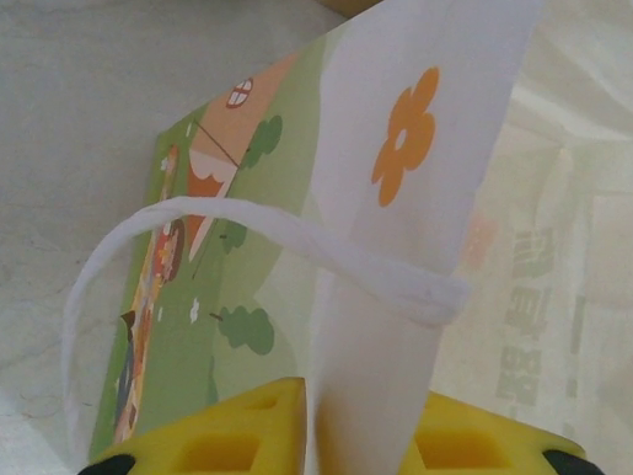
Operator: Which object, point <333, 431> or point <15, 62>, has more distance to the camera?
a) point <15, 62>
b) point <333, 431>
Robot: a
Operator: Of point <390, 347> and point <133, 400>, which sits deeper in the scene?
a) point <390, 347>
b) point <133, 400>
Robot: b
Operator: Tell me the distance from the viewpoint to point <204, 58>.
a) 307 mm
b) 531 mm
Robot: a
